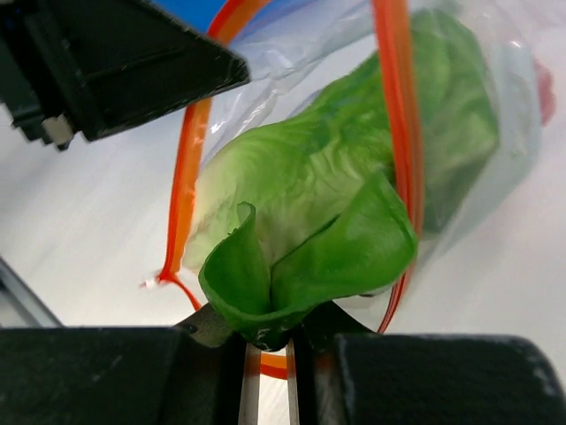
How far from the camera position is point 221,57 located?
0.563 ft

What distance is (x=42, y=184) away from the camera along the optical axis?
0.423m

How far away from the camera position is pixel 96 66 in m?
0.139

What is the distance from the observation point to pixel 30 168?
0.438 meters

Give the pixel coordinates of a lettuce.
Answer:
(301, 177)

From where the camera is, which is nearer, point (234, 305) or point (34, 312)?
point (234, 305)

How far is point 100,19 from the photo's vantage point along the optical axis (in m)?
0.137

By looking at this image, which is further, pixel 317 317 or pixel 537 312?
pixel 537 312

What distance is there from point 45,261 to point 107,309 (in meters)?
0.107

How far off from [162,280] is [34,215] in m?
0.203

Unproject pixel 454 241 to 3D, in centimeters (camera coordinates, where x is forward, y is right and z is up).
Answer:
(28.2, 14.0, -2.1)

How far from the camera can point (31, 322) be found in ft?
1.171

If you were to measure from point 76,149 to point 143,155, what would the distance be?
0.341ft

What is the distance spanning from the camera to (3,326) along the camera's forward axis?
0.365 metres

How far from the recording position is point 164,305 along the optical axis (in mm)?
327

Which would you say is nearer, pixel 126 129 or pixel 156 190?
pixel 126 129

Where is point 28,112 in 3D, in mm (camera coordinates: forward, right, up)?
(118, -87, 35)

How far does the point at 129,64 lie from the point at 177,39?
0.026 m
